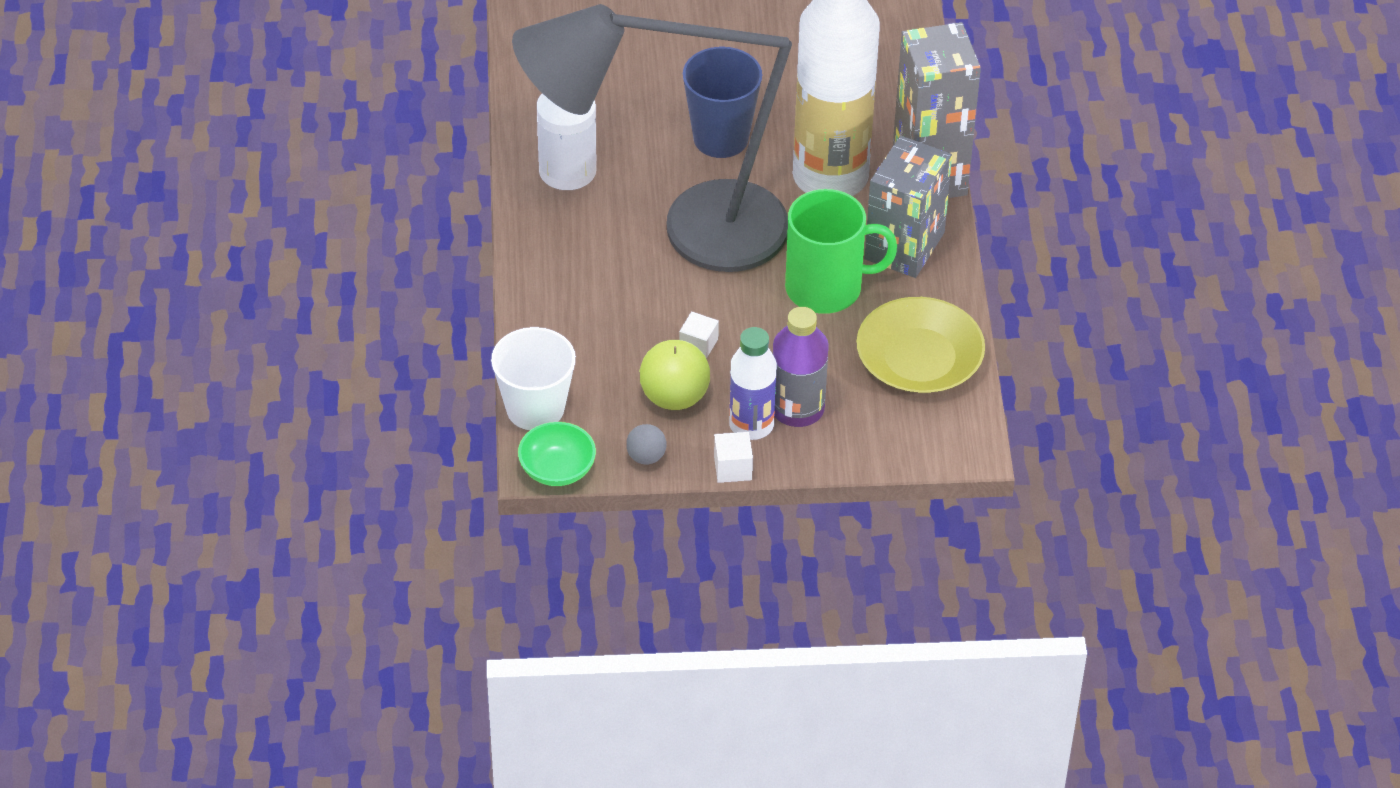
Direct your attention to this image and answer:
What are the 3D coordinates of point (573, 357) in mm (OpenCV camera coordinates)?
(-134, -39, 3543)

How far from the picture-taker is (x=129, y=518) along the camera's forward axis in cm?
468.4

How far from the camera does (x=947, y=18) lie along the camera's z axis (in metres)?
5.378

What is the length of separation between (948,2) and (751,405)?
6.582 feet

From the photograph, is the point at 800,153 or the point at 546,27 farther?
the point at 800,153

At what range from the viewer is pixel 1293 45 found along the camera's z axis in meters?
5.346

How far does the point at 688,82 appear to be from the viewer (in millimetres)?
3820

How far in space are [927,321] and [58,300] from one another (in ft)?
5.744

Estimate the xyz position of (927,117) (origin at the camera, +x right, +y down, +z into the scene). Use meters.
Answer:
(0.253, -0.307, 3.709)

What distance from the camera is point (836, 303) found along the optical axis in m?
3.690

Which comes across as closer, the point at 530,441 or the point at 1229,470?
the point at 530,441

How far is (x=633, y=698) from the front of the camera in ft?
10.443

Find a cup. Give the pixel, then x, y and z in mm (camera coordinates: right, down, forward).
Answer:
(534, 375), at (-179, -20, 3608)

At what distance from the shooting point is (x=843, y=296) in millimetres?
3686

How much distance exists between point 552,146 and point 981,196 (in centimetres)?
147.3

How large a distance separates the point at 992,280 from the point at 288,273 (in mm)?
1054

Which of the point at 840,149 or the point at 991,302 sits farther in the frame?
the point at 991,302

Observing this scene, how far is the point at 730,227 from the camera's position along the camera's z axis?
3.759 meters
